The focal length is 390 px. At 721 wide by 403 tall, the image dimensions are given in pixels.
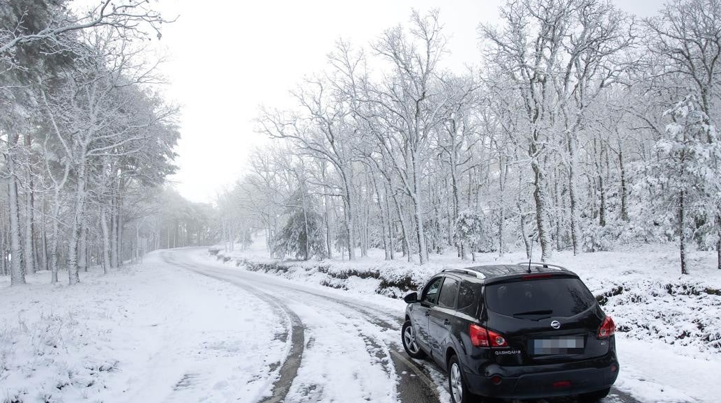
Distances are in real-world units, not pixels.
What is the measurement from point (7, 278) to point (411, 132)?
26.6 m

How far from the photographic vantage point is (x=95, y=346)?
7292mm

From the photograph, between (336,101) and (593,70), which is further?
(336,101)

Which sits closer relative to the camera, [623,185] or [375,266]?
[375,266]

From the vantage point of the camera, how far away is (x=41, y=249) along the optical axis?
39586 millimetres

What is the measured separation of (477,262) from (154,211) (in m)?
33.4

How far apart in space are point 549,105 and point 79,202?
971 inches

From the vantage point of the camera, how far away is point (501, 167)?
1157 inches

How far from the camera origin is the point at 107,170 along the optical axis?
25.6 meters

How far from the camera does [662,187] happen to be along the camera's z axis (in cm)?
1150

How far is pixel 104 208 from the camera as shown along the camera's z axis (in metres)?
25.7

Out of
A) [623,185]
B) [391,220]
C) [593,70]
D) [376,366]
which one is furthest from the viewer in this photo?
[391,220]

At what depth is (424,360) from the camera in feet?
22.3

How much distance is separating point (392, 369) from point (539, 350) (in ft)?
9.28

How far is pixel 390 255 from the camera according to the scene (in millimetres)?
31218

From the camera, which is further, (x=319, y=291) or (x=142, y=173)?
(x=142, y=173)

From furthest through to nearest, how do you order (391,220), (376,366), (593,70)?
(391,220) > (593,70) > (376,366)

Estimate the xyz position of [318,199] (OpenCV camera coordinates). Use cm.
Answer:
(-413, -24, 3776)

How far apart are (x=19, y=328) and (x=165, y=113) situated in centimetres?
1599

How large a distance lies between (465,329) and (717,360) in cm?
477

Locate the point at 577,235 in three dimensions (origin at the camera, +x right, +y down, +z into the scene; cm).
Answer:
(1158, 181, 2094)

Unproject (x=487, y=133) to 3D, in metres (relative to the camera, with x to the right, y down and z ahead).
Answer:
(9.16, -4.93, 28.37)

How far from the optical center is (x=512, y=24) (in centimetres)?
1787
